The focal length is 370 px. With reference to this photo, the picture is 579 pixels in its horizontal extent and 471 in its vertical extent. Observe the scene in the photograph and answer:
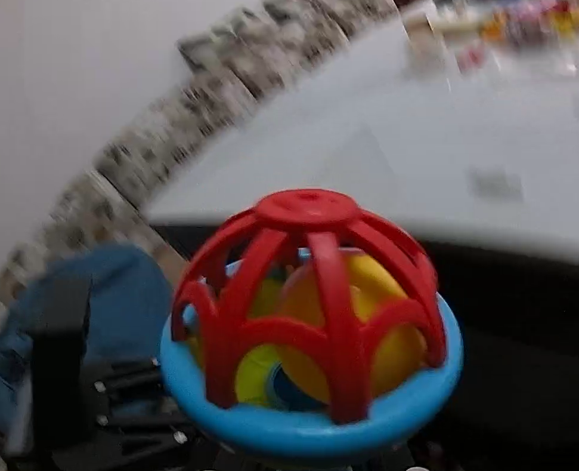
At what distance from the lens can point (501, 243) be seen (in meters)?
0.124

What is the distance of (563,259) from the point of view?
10.5cm

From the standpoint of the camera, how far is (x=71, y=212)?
1176 mm

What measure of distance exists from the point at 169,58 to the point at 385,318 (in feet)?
6.161

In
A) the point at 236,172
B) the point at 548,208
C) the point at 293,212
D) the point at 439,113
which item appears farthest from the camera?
the point at 236,172

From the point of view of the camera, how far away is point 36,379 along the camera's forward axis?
0.475 feet

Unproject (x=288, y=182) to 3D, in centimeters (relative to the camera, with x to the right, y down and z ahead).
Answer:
(-0.1, -3.9, 26.4)

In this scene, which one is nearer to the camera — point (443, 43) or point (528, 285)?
point (528, 285)

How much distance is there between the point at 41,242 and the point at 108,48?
93.6cm

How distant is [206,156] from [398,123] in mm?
303

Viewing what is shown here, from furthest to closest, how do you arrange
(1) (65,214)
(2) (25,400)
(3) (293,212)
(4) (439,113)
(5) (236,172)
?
(1) (65,214), (5) (236,172), (4) (439,113), (2) (25,400), (3) (293,212)

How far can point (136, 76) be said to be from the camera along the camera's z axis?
4.935 feet

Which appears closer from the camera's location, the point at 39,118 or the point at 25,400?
the point at 25,400

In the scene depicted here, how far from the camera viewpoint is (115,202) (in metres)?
1.270

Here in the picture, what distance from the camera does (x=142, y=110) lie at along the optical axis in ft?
5.026

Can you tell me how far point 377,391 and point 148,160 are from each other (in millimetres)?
1448

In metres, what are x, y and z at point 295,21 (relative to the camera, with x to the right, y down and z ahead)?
(0.009, -1.214, 1.807)

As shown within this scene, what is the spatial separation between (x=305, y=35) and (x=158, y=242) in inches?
52.56

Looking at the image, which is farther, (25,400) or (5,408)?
(5,408)

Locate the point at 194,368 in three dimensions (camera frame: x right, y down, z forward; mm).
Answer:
(-19, 25, 67)

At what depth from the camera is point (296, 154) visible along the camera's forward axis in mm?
303

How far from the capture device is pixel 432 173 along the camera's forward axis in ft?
0.597

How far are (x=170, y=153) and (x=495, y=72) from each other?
4.355 feet
